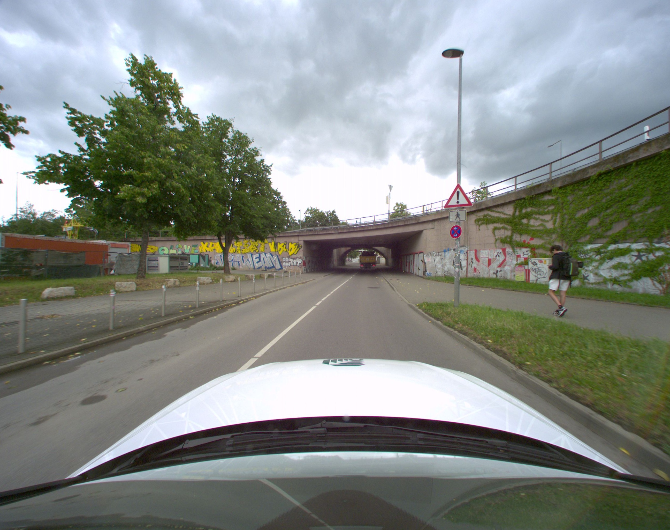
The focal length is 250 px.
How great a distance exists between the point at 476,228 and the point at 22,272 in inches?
1091

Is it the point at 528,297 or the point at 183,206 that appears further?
the point at 183,206

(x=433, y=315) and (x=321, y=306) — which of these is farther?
(x=321, y=306)

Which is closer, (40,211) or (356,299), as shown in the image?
(356,299)

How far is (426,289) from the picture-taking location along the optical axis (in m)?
13.7

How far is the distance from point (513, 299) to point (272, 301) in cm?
960

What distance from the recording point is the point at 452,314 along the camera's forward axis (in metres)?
6.59

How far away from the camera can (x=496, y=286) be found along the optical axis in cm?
1340

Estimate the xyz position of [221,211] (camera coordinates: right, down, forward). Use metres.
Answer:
(-8.62, -3.73, 18.34)

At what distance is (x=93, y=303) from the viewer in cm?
955

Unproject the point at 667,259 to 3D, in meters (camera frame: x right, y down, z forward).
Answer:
(12.02, -0.16, 9.20)

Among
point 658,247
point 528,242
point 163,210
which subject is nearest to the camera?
point 658,247

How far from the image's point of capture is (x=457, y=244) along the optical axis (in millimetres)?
20169

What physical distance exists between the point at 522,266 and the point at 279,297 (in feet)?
46.6

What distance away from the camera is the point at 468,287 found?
14.0 m

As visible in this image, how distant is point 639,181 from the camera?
10024 millimetres

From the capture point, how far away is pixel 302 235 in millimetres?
34350

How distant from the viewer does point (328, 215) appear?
63.5 m

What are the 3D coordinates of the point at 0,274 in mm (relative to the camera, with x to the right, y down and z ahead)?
(-16905, 526, 12480)

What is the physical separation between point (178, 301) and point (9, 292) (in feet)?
19.0

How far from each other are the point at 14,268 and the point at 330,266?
47485 mm

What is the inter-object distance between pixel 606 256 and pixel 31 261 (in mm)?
28901

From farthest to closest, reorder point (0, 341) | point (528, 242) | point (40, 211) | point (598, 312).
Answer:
point (40, 211) → point (528, 242) → point (598, 312) → point (0, 341)
